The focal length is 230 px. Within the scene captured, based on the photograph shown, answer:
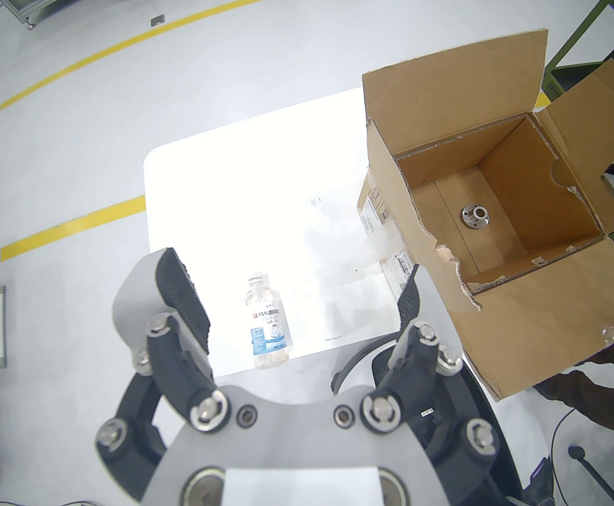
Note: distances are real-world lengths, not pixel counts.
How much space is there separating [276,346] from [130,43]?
41.68 inches

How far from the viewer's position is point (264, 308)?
44.2cm

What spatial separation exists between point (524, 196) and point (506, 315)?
12.02 inches

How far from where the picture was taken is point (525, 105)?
0.318 m

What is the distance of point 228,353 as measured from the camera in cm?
44.4

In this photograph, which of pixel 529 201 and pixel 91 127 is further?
pixel 91 127

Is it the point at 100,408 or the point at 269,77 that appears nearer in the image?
the point at 100,408

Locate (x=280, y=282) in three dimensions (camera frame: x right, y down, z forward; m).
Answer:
(-0.035, 0.054, 0.459)

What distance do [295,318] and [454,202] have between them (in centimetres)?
41.5

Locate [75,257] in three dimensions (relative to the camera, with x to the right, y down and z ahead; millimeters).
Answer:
(-556, 4, 539)

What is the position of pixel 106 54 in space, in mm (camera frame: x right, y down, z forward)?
(-649, -684, 695)

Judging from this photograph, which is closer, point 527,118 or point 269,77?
point 527,118

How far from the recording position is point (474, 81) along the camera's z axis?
284 millimetres

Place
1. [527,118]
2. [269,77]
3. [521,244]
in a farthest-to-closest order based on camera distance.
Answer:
[269,77] > [521,244] > [527,118]

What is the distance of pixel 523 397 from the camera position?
48.0 cm

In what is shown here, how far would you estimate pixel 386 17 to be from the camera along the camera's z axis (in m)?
0.628

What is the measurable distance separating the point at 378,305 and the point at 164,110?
0.735m

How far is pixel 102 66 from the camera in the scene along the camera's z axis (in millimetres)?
685

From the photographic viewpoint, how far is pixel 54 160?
0.610 metres

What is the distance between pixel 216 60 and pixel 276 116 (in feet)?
1.096

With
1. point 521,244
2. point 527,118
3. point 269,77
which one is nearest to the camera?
point 527,118

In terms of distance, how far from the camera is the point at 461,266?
447mm

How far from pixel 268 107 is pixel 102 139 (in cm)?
47.9
